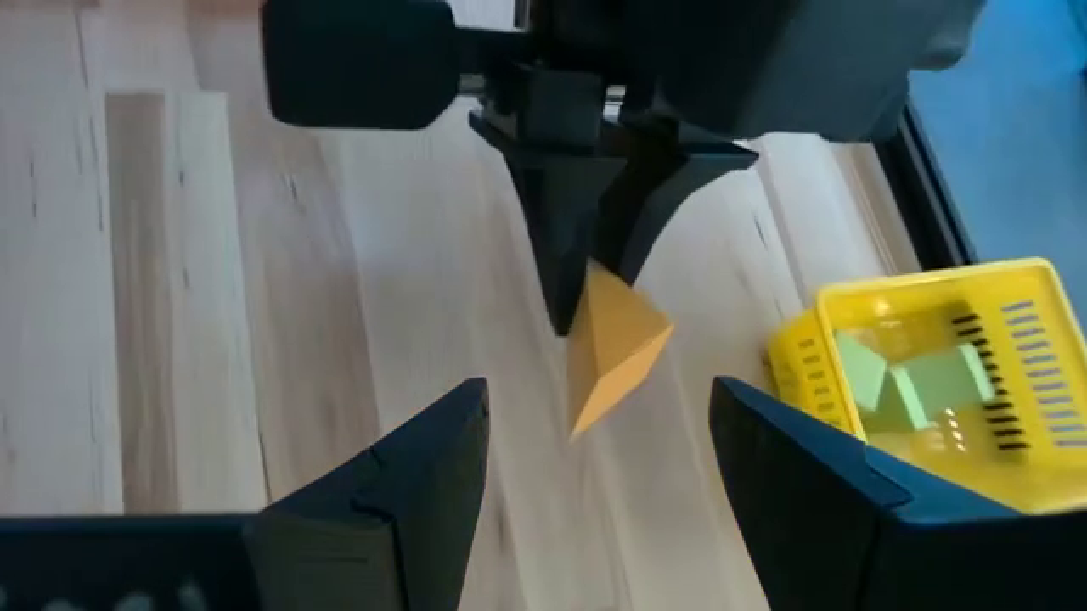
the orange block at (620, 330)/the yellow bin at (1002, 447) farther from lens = the yellow bin
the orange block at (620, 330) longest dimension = 2.0 inches
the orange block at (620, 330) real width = 1.2 inches
